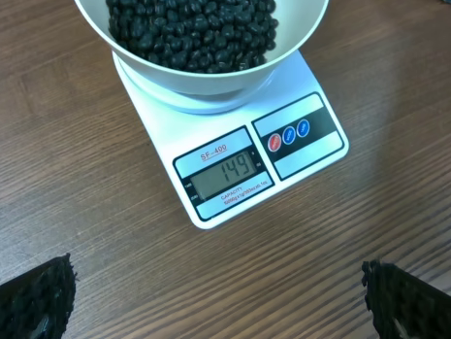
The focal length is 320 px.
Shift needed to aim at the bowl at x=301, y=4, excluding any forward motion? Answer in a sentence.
That's 5.5cm to the right and 7.7cm up.
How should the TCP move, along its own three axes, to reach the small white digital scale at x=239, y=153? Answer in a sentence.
It's 0.9cm to the right, 3.3cm down and 16.4cm forward.
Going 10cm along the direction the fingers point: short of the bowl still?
yes
